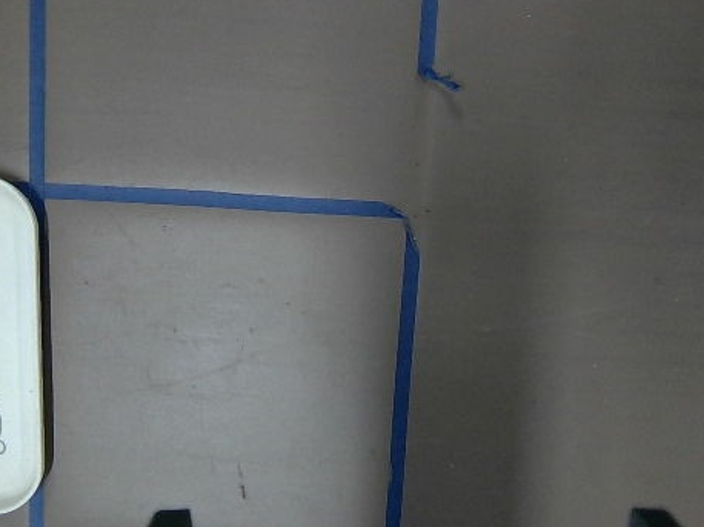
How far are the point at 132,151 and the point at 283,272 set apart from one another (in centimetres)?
12.1

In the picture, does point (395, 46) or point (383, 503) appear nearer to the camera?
point (395, 46)

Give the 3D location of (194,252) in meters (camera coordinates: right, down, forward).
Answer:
(-0.101, -0.007, 0.457)

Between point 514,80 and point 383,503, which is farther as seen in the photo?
point 383,503

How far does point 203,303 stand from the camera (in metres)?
0.461

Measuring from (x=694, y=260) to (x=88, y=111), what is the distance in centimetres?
39.5

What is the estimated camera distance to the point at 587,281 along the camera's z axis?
45.7 cm

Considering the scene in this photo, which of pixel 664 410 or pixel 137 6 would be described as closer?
pixel 137 6

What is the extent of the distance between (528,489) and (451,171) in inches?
8.66

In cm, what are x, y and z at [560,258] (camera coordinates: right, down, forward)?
(13.4, -0.3, 45.5)

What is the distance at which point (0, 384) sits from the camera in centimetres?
47.0

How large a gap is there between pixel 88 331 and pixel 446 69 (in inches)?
11.15

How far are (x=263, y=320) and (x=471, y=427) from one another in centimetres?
15.5

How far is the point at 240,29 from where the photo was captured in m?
0.436

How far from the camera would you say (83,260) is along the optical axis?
0.458m

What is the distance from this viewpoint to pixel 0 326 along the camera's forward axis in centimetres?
46.4

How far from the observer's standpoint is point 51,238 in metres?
0.457

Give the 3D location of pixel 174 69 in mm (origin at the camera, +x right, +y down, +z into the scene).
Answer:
(-109, -119, 440)

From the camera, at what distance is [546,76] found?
1.439 feet

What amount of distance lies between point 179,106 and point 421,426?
0.848 feet

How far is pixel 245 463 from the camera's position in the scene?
477mm
